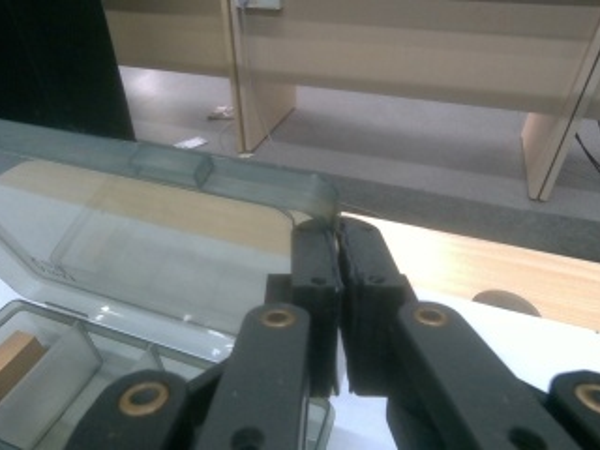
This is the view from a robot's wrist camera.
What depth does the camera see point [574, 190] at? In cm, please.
Around 157.1cm.

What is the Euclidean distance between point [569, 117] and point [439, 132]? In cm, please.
Around 71.6cm.

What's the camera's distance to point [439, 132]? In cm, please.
Around 200.6cm.

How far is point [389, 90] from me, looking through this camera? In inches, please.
Around 59.8in.

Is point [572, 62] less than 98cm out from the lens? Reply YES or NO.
NO.

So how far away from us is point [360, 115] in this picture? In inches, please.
Around 85.7in.

